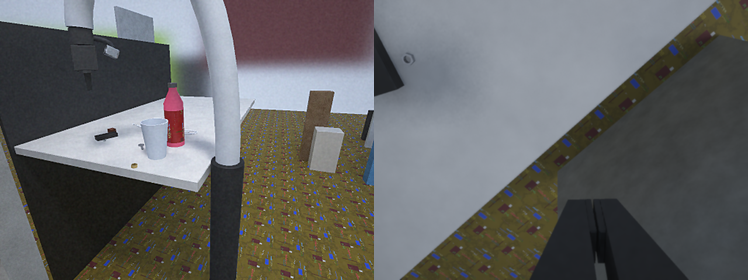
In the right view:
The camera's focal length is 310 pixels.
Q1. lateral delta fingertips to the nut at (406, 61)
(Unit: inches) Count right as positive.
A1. -6.0

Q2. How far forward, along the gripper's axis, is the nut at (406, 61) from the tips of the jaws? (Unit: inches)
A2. 8.0

